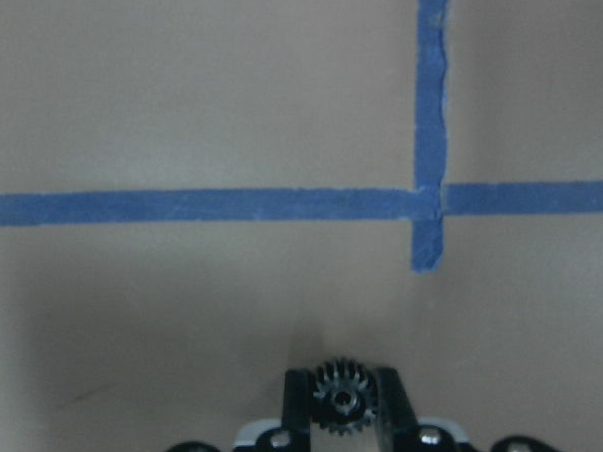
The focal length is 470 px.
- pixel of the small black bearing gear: (341, 399)
